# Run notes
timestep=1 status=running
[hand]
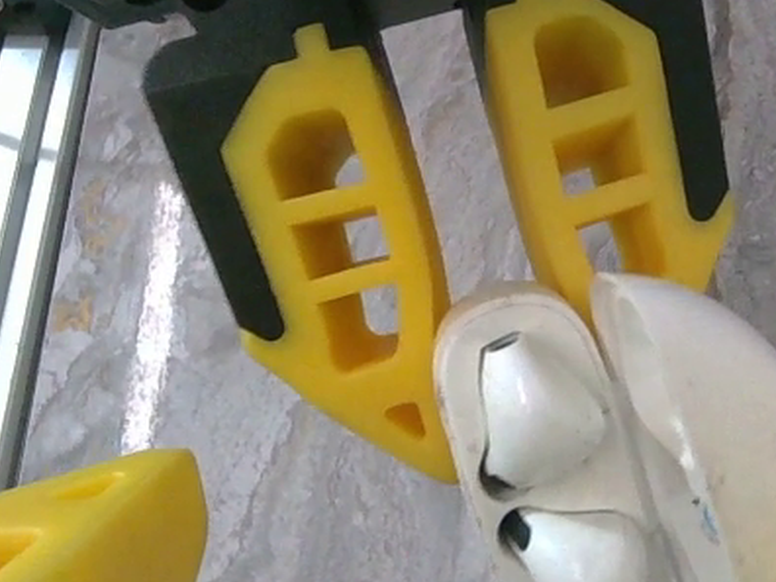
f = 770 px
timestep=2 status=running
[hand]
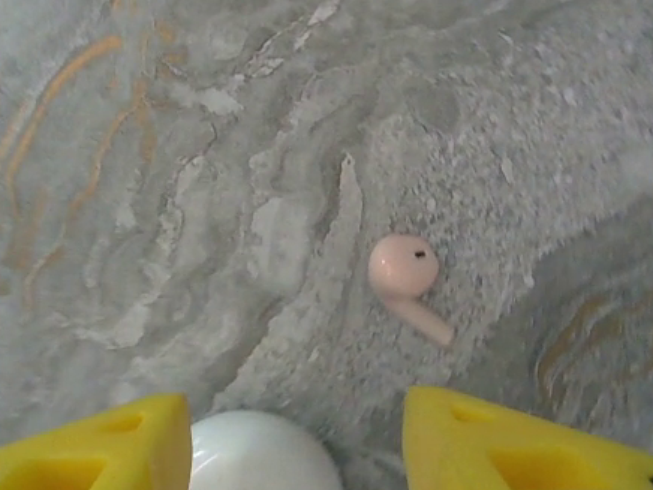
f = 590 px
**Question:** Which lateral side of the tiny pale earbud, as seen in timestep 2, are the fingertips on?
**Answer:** left

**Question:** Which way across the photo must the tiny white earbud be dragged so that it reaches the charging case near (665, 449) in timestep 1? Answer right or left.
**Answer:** right

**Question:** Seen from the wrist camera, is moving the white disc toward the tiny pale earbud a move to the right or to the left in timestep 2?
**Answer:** right

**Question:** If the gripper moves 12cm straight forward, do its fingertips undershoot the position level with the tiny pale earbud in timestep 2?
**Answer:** No.

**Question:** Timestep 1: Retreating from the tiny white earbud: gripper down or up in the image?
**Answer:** down

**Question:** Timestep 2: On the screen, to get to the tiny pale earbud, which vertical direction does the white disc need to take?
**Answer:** up

